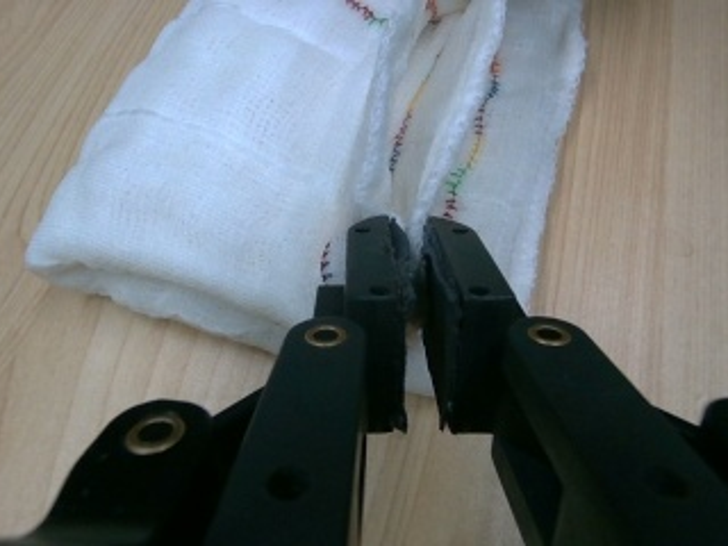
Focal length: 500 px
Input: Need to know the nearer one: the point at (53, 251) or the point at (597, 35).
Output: The point at (53, 251)
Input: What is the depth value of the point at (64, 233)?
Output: 132 mm
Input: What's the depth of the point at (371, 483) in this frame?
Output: 120 mm
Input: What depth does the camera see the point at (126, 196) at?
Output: 129 mm
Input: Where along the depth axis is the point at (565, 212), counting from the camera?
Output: 147 mm
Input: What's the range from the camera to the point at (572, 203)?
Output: 148 mm
